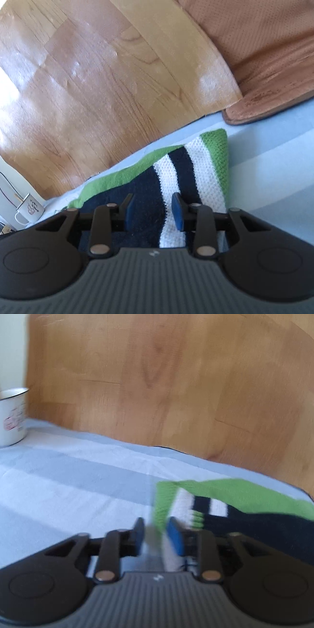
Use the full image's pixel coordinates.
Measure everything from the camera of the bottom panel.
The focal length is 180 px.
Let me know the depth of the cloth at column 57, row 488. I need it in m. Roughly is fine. 0.18 m
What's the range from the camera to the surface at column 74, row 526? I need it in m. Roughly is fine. 0.15 m
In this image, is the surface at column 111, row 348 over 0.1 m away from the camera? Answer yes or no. yes
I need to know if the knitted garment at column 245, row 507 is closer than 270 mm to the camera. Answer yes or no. yes
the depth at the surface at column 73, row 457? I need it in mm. 234 mm
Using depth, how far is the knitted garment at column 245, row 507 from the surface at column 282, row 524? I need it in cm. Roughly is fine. 5 cm
